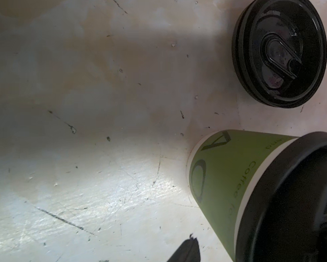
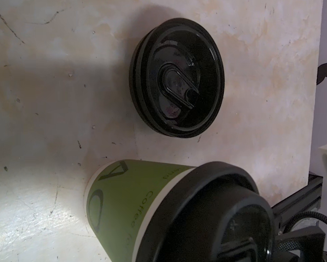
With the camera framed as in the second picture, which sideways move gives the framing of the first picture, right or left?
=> Left.
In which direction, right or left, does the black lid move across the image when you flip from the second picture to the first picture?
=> Right.
